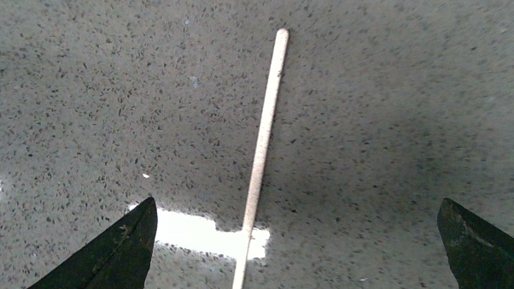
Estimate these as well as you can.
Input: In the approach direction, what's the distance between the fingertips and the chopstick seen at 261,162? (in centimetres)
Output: 9.0 cm ahead.
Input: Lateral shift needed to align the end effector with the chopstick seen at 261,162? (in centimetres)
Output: It's 0.9 cm left.
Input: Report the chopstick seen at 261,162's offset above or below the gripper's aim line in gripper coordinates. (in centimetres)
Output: Shift 4.8 cm down.
